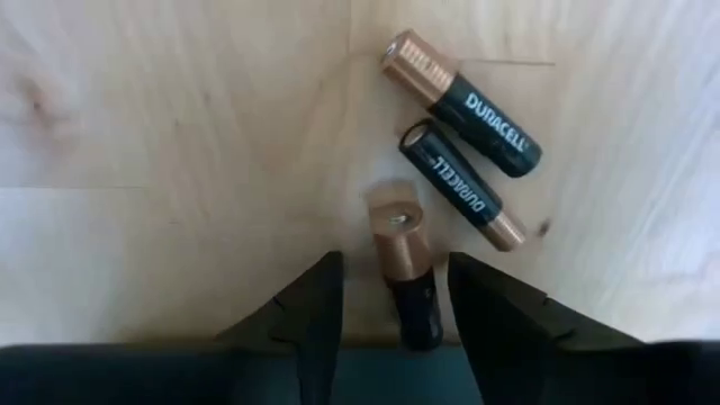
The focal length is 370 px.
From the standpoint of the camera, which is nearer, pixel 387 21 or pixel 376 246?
pixel 387 21

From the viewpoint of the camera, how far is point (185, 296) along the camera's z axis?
0.112 metres

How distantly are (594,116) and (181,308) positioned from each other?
130mm

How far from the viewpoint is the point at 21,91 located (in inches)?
3.02

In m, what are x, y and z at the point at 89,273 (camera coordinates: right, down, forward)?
(-0.079, 0.020, 0.105)

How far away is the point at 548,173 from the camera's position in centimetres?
9.7

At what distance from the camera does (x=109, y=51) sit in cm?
7.4

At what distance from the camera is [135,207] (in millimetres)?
94

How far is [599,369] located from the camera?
4.9 centimetres

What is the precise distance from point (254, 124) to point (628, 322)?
0.149m

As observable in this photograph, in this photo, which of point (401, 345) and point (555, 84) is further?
point (401, 345)

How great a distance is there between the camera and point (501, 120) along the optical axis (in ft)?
0.265

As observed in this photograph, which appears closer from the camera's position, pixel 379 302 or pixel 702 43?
pixel 702 43

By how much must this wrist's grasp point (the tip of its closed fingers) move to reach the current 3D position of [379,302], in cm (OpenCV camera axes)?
(-0.5, 1.4, 1.1)

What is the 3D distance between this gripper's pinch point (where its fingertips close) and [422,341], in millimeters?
26

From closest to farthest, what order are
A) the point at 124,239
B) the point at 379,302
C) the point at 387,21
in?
the point at 387,21
the point at 124,239
the point at 379,302

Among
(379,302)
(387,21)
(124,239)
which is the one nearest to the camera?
(387,21)

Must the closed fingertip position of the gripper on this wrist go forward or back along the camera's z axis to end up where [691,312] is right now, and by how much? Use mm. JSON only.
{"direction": "forward", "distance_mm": 25}

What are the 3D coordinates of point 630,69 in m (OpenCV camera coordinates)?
(0.062, -0.031, 0.084)

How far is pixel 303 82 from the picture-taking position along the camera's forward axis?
0.080m

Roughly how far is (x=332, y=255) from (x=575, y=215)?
7.1 cm

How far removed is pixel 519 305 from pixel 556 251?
0.164ft

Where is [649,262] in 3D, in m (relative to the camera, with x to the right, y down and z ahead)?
(0.094, 0.019, 0.119)

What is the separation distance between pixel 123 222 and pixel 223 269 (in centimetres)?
2.9

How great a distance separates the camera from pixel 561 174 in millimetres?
98

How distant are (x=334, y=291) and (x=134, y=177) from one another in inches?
2.24

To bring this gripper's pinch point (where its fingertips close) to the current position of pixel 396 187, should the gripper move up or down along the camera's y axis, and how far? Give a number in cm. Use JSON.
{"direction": "up", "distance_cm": 2.3}
